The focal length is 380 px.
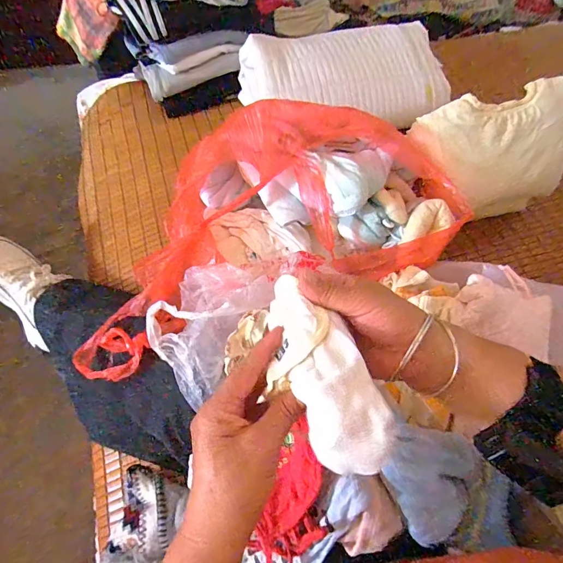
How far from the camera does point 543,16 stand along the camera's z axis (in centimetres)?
152.7

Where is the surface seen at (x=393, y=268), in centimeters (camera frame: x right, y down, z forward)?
(16.1, -1.9, 54.5)

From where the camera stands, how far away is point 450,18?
123.2 cm

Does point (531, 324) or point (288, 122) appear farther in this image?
point (288, 122)

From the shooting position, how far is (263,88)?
74.5 cm

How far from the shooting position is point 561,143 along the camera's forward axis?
657 mm

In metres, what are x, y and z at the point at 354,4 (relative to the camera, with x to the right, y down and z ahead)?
(0.255, -0.971, 1.323)

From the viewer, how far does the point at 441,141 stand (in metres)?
0.574

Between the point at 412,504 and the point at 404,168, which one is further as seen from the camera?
the point at 404,168

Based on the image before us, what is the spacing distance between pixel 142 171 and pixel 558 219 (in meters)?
0.859

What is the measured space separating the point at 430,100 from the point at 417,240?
0.441 metres

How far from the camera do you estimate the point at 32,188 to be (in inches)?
64.00

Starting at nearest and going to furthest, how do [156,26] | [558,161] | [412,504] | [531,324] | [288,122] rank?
[412,504] < [531,324] < [288,122] < [558,161] < [156,26]

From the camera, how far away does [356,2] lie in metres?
1.319

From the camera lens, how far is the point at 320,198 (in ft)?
1.710

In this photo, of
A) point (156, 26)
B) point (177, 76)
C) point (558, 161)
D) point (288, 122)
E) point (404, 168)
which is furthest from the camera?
point (177, 76)

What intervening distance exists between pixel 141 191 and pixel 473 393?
0.707 metres

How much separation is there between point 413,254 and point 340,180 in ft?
0.491

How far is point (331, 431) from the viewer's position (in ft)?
0.813

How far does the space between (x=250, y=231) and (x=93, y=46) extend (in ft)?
2.623

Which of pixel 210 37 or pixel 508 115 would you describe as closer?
pixel 508 115

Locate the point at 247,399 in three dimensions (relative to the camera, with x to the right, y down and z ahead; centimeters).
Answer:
(-2.5, 8.7, 27.7)

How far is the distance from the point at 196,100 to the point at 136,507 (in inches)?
31.45
